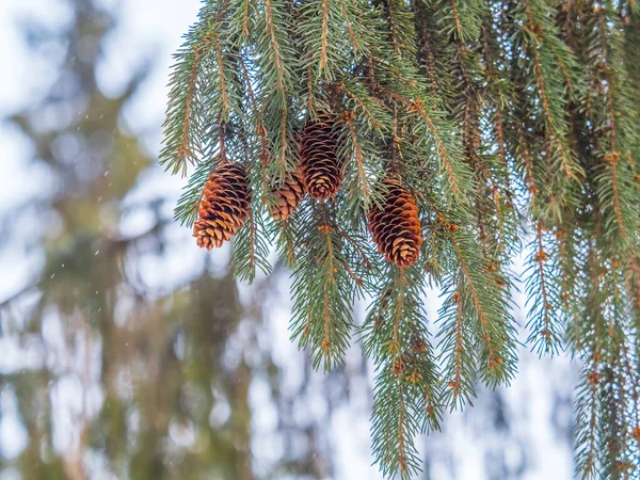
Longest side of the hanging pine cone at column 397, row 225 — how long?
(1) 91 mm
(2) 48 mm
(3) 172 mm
2
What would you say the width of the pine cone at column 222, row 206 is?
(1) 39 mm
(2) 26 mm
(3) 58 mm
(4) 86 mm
2
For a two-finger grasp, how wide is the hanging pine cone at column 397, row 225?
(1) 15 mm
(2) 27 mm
2
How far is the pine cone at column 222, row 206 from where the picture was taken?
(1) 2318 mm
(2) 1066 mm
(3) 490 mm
3
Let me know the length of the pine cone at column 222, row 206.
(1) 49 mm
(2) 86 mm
1
